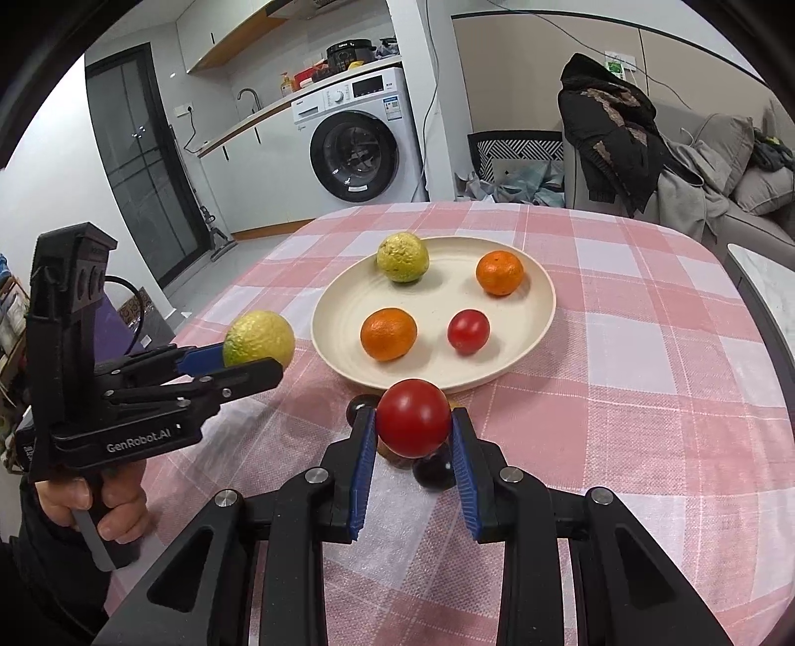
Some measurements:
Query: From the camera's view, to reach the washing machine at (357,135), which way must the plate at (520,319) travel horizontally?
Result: Left
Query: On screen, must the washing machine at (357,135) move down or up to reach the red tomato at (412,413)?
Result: Down
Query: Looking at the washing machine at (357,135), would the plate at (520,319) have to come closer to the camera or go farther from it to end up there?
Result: Farther
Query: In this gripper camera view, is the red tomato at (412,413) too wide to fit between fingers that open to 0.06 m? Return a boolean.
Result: False
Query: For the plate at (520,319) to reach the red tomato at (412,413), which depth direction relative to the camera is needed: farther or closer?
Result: Closer
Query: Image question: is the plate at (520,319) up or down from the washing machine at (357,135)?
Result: Down
